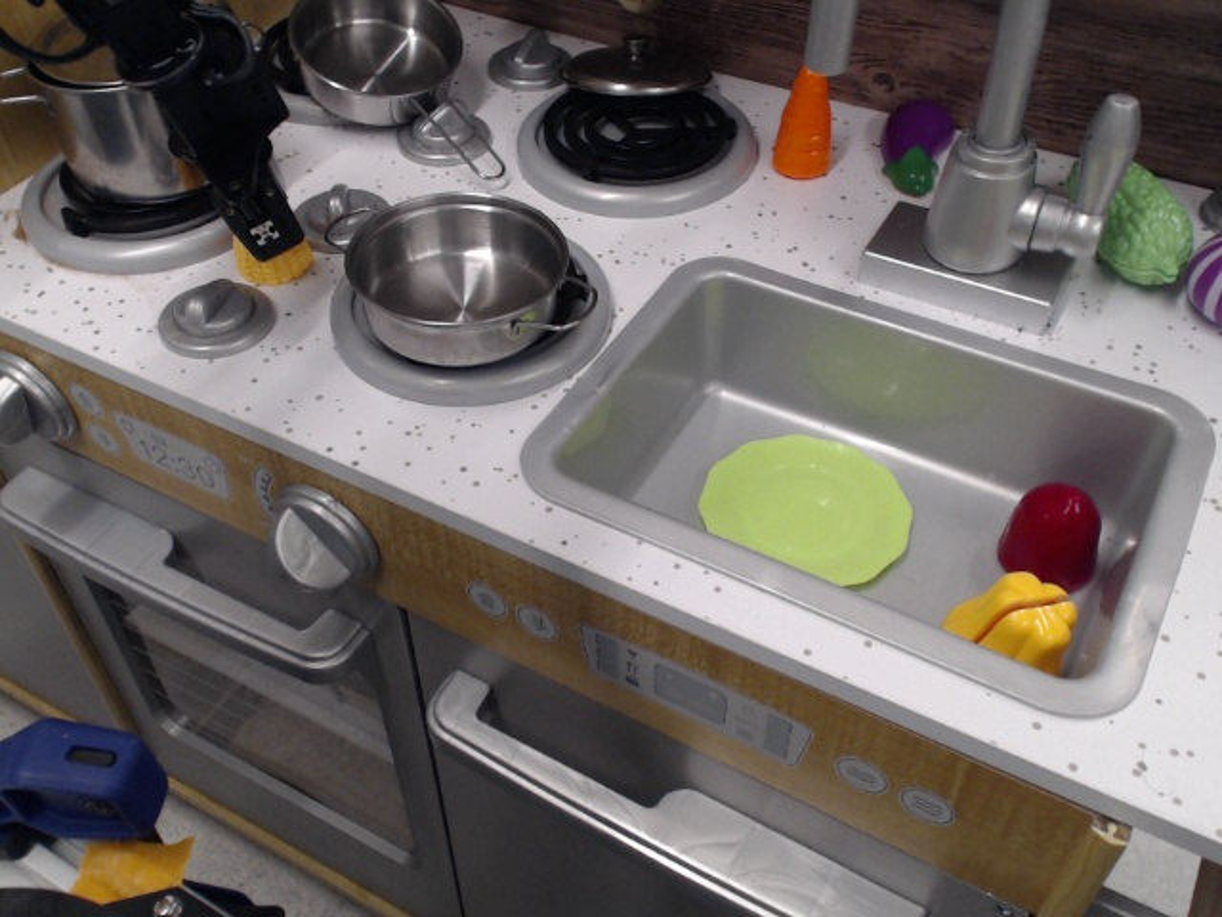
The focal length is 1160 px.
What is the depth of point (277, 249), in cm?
55.4
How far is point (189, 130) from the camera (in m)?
0.498
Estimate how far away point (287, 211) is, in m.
0.530
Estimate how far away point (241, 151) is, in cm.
50.7
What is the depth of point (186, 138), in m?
0.500
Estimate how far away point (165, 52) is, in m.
0.471
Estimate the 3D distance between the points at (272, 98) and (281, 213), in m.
0.051
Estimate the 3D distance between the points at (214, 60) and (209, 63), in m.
0.003
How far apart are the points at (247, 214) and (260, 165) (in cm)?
7.2
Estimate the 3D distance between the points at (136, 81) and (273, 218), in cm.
8.2
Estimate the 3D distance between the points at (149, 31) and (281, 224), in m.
0.106
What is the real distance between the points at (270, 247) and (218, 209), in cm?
4.1
